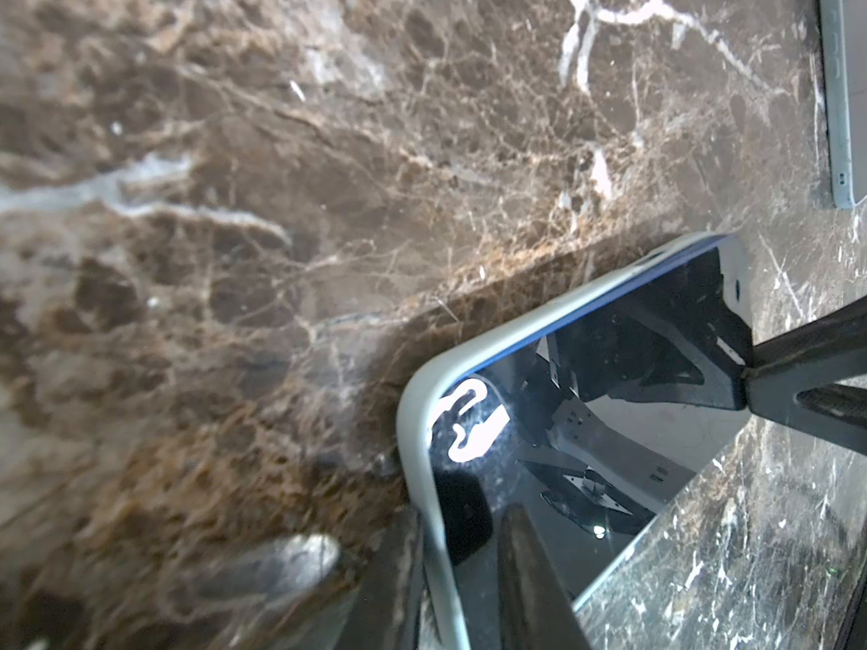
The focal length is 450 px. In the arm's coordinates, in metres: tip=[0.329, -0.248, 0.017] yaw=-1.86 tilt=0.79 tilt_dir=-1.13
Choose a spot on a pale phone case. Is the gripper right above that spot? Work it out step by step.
Pale phone case: at (413, 433)
Going straight down, the gripper lands at: (455, 536)
Error right in the image ~ -0.009 m
Error up in the image ~ 0.022 m
Image right, in the arm's axes = (cos(yaw), sin(yaw)) = (cos(-1.86), sin(-1.86)) = (-0.285, -0.958)
Image up, in the arm's axes = (-sin(yaw), cos(yaw)) = (0.958, -0.285)
Move = error right * image right + error up * image up = -0.009 * (-0.285, -0.958) + 0.022 * (0.958, -0.285) = (0.024, 0.002) m
Target = tip + move = (0.329, -0.248) + (0.024, 0.002) = (0.353, -0.246) m
Distance to move = sqrt(0.024**2 + 0.002**2) = 0.024 m
Lined up (within 0.02 m)? 0.024 >= 0.02, so no
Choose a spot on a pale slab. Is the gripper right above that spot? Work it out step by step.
Pale slab: at (850, 82)
Going straight down, the gripper lands at: (455, 536)
Error right in the image ~ 0.317 m
Error up in the image ~ 0.174 m
Image right, in the arm's axes = (cos(yaw), sin(yaw)) = (cos(-1.86), sin(-1.86)) = (-0.285, -0.958)
Image up, in the arm's axes = (-sin(yaw), cos(yaw)) = (0.958, -0.285)
Move = error right * image right + error up * image up = 0.317 * (-0.285, -0.958) + 0.174 * (0.958, -0.285) = (0.076, -0.353) m
Target = tip + move = (0.329, -0.248) + (0.076, -0.353) = (0.405, -0.601) m
Distance to move = sqrt(0.076**2 + (-0.353)**2) = 0.361 m
Lined up (within 0.02 m)? 0.361 >= 0.02, so no
